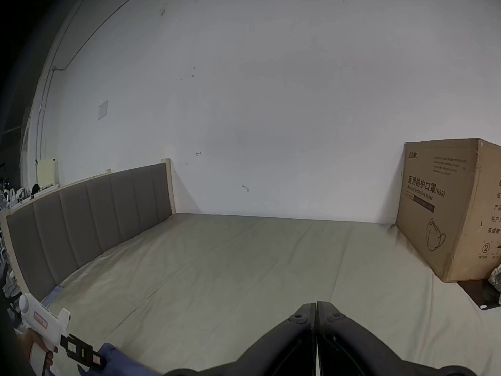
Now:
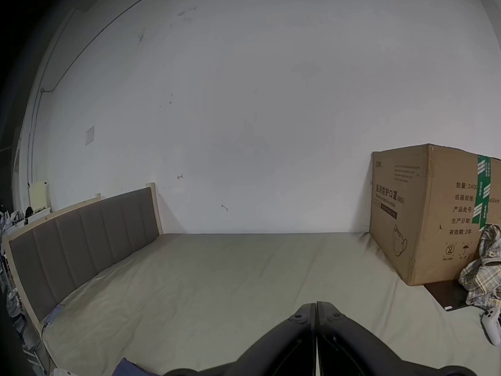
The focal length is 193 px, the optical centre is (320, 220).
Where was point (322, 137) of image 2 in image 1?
[356, 122]
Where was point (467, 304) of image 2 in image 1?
[499, 304]
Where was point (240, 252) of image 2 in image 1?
[263, 236]
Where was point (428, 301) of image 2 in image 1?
[464, 299]
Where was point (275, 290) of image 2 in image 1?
[308, 279]
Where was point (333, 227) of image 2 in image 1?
[359, 217]
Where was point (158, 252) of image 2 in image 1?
[170, 231]
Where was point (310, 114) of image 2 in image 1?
[344, 97]
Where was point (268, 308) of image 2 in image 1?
[302, 300]
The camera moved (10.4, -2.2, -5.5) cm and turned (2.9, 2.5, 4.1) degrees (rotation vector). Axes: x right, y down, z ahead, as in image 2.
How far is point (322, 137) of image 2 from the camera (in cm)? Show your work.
Match in image 1: (356, 122)
Lens distortion: too large to triangulate
Estimated depth ≈ 105.3 cm
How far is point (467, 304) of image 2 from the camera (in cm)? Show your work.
Match in image 1: (499, 304)
Lens distortion: too large to triangulate
Estimated depth ≈ 48.4 cm
